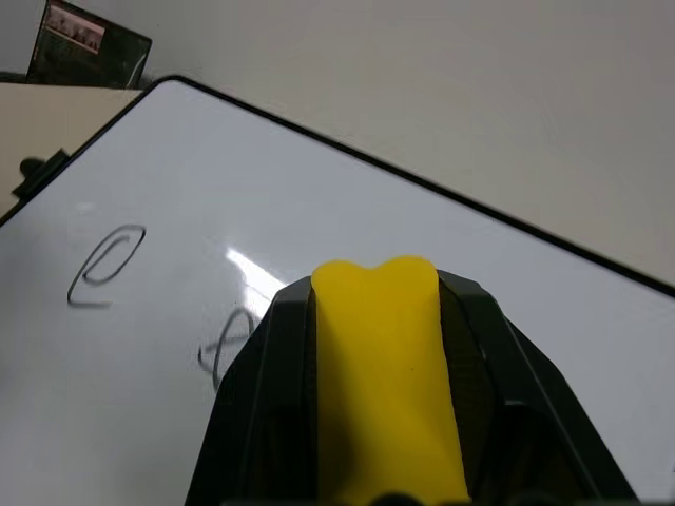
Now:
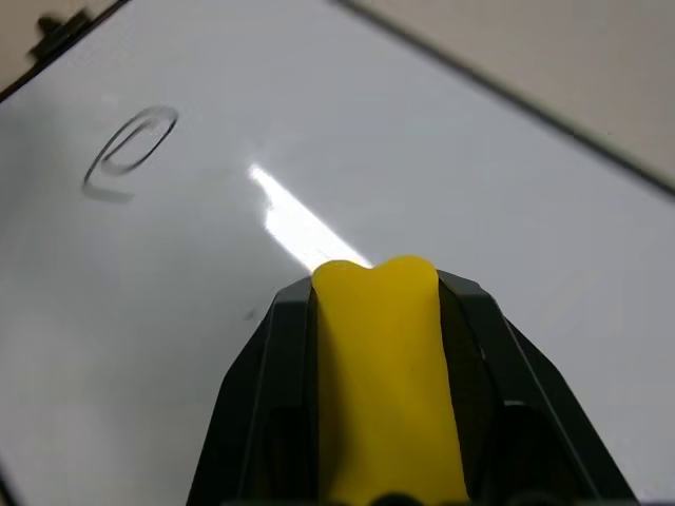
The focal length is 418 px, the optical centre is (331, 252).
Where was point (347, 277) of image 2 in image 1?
moved
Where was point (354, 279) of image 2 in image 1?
moved
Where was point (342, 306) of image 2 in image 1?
moved
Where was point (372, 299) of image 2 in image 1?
moved
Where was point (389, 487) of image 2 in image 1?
on the gripper
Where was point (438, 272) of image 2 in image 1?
on the gripper
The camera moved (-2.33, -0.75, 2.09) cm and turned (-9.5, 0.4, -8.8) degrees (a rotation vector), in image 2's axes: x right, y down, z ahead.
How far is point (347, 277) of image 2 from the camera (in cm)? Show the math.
Match in image 1: it moved, so can't triangulate
Depth ≈ 9.3 cm
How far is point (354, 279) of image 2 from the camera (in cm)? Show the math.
Match in image 1: it moved, so can't triangulate
Depth ≈ 9.3 cm
